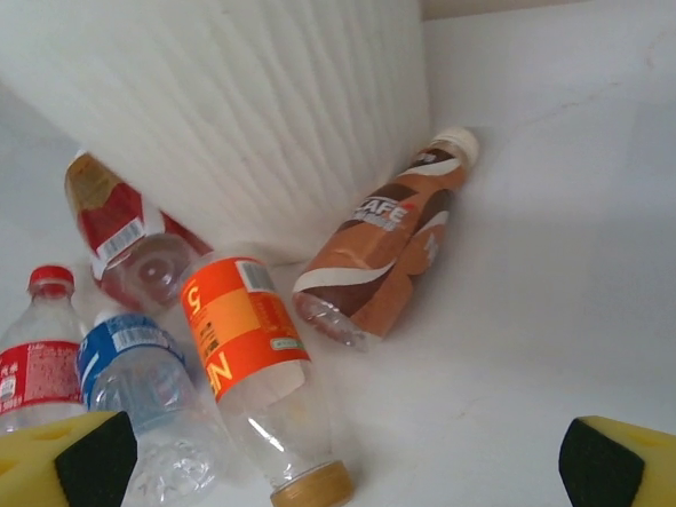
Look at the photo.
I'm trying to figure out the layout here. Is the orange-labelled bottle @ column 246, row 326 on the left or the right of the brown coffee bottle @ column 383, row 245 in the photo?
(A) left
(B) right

(A)

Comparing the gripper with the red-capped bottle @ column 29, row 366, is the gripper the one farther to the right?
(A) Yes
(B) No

(A)

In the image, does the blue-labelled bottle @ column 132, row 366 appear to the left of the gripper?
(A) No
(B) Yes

(B)

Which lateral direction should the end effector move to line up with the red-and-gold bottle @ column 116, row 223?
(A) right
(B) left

(B)

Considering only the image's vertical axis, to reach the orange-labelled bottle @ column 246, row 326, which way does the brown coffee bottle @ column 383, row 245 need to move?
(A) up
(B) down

(B)

